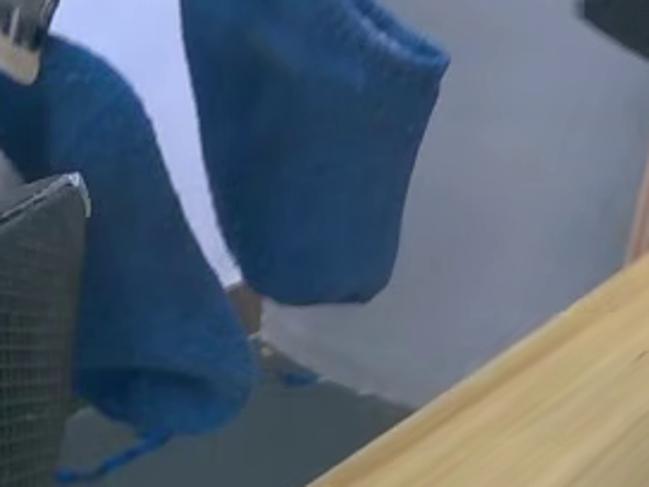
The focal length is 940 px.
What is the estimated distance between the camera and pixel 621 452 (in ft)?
1.370

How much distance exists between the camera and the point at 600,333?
0.482 metres

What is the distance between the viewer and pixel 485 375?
45.1cm

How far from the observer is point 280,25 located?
343mm

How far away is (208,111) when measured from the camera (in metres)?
0.377

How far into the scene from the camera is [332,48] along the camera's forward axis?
350 mm

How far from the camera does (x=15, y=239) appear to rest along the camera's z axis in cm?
8.7

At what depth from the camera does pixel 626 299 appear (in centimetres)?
50.7
